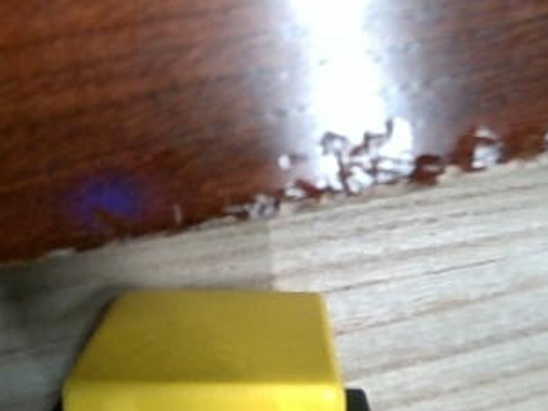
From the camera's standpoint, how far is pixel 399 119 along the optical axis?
0.10 metres

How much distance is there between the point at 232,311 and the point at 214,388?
0.116ft

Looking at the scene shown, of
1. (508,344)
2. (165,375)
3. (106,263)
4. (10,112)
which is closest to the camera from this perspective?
(10,112)

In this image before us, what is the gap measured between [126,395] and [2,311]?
6.9 centimetres

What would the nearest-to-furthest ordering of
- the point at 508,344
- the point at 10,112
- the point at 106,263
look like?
the point at 10,112 → the point at 106,263 → the point at 508,344

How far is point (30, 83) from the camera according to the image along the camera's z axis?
93mm

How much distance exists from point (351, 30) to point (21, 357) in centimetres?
12.7

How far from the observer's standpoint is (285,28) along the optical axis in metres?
0.10

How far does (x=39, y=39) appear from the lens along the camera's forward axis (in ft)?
0.30

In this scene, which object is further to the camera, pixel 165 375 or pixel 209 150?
pixel 165 375

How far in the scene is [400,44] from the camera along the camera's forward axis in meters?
0.10

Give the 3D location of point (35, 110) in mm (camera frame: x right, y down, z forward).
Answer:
(-32, -13, 93)

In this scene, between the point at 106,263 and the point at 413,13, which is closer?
the point at 413,13

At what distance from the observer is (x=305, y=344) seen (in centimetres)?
14.5

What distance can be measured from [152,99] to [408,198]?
11.1 centimetres

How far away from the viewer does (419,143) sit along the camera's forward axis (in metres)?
0.10

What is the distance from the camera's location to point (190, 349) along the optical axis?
0.14 metres

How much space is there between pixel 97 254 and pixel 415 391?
0.09 m

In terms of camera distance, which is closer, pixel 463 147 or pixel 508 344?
pixel 463 147

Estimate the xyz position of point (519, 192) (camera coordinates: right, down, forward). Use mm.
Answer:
(69, -4, 198)

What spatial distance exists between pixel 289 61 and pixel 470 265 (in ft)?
0.39

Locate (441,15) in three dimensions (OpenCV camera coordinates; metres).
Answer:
(0.024, -0.028, 0.101)

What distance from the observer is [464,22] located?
0.334 feet
